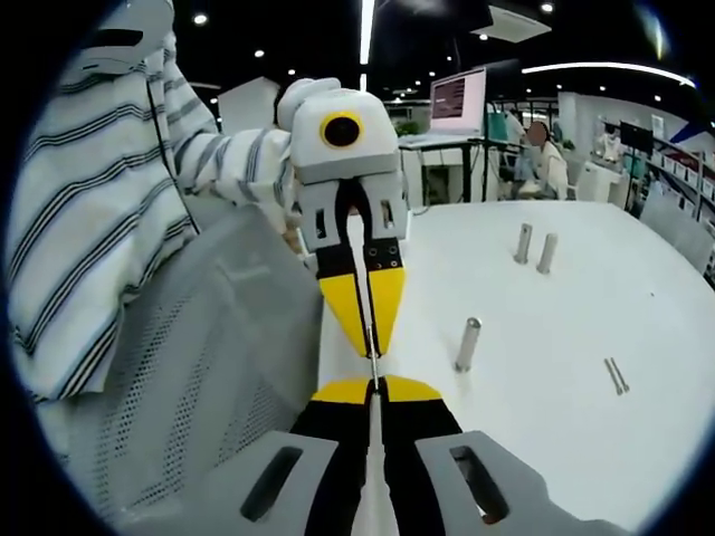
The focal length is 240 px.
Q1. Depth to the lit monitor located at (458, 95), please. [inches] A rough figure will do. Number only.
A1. 23

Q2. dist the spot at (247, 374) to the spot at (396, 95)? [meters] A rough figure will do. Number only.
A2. 5.80

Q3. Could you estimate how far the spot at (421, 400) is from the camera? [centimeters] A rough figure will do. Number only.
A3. 8

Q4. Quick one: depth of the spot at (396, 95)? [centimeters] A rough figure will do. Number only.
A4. 423

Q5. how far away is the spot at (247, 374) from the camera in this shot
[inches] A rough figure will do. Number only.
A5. 7

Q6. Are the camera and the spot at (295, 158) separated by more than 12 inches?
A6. No.

